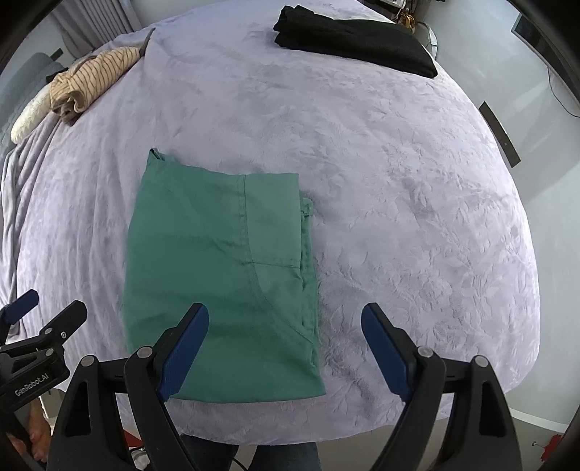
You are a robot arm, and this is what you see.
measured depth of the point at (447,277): 275 mm
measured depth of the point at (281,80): 390 mm
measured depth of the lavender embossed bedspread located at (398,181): 326 mm
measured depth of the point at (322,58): 404 mm
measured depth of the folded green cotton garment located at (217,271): 258 mm
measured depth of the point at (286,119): 365 mm
